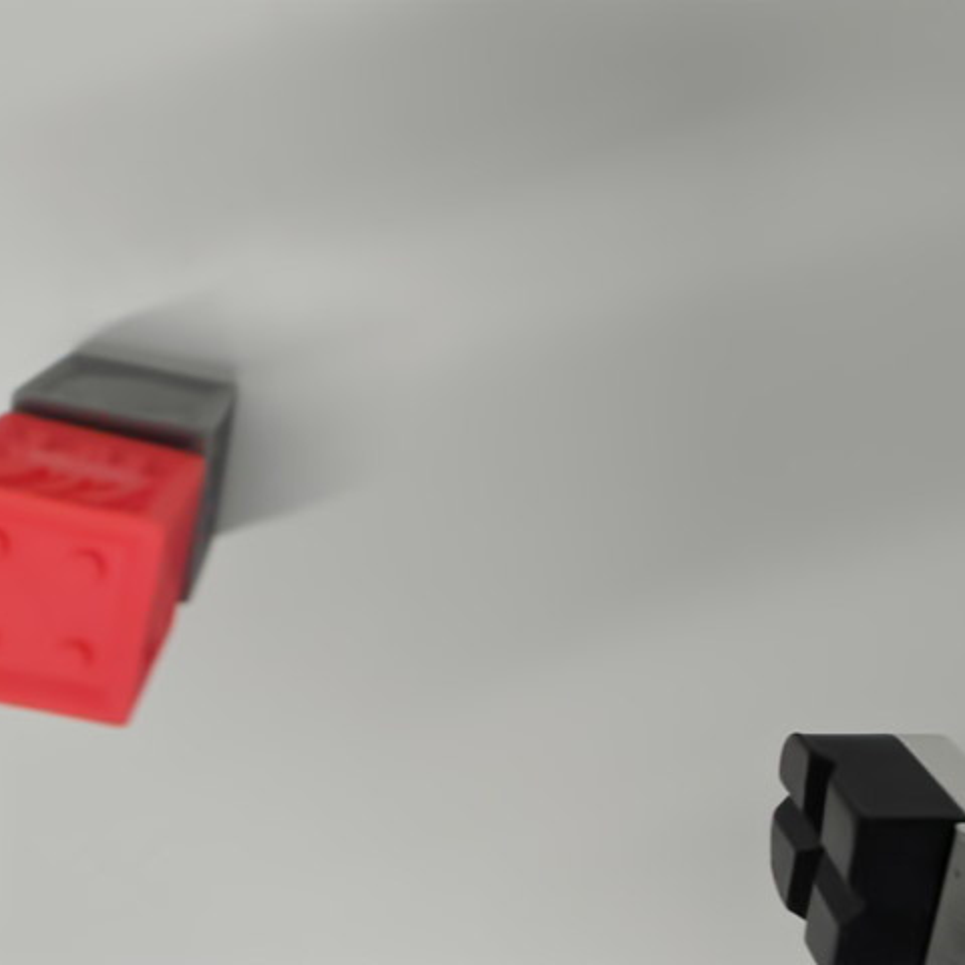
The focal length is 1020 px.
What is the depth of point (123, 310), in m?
0.321
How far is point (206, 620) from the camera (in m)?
0.355
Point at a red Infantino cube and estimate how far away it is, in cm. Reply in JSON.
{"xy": [53, 523], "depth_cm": 23.4}
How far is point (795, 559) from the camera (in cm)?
34.7
